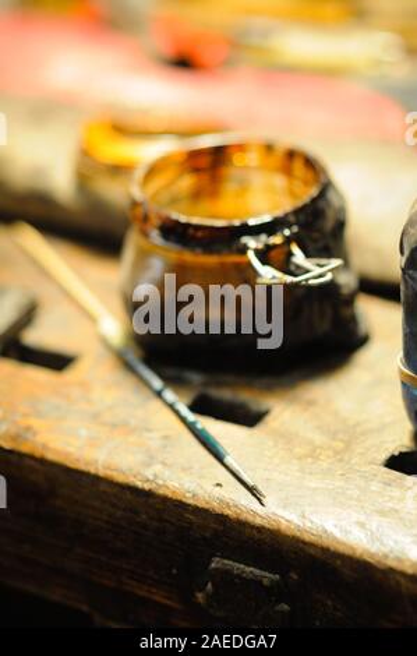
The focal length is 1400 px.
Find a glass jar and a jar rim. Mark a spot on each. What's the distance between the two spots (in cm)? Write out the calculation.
Glass jar: pixel (241, 246), depth: about 53.4 cm
Jar rim: pixel (228, 222), depth: about 53.4 cm
Gap in the image plane: about 1.0 cm
Depth gap = 53.4 - 53.4 = 0.0 cm
Straight-line distance = sqrt(gap in the image plane^2 + depth gap^2) = sqrt(1.0^2 + 0.0^2) = 1.0 cm
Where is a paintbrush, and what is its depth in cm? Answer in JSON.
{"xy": [124, 345], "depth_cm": 58.7}
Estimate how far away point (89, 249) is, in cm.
68.0
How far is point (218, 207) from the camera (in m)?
0.606
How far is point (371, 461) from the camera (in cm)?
50.5
